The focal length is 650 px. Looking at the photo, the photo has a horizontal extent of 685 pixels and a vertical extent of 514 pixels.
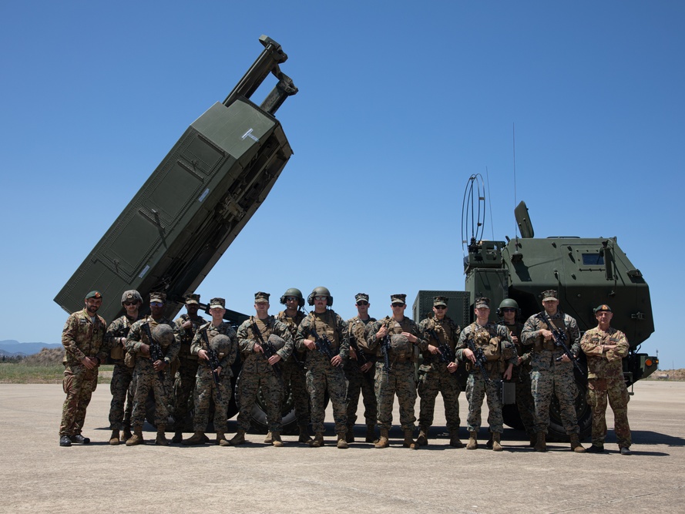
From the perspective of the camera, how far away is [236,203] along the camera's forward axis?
9103mm

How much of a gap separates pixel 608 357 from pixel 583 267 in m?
1.96

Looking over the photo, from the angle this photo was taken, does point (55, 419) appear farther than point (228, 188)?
Yes

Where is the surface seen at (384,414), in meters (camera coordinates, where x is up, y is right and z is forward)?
(-1.89, 0.51, 7.77)

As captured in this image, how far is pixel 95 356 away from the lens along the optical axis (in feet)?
26.3

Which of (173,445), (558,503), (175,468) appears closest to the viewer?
(558,503)

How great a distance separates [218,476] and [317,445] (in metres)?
2.33

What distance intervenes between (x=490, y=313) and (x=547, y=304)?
119cm

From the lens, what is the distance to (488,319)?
8.96 metres

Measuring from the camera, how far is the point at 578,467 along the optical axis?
6.35 meters

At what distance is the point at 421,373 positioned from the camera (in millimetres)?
8354

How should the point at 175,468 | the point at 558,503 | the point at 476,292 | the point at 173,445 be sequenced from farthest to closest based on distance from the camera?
1. the point at 476,292
2. the point at 173,445
3. the point at 175,468
4. the point at 558,503

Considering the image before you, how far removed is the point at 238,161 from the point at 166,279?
1979 millimetres

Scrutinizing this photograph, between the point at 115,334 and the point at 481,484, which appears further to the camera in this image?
the point at 115,334

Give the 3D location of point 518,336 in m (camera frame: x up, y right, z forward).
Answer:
(-1.04, 2.30, 8.55)

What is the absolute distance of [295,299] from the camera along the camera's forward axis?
8.47 meters

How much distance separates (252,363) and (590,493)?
419cm

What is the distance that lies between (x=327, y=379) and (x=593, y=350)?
316 cm

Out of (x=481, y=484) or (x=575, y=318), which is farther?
(x=575, y=318)

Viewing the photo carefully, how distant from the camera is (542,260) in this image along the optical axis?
30.8ft

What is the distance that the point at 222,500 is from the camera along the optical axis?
4562mm

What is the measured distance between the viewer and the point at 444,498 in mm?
4762

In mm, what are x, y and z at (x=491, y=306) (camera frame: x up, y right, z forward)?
(-692, 2096, 9139)
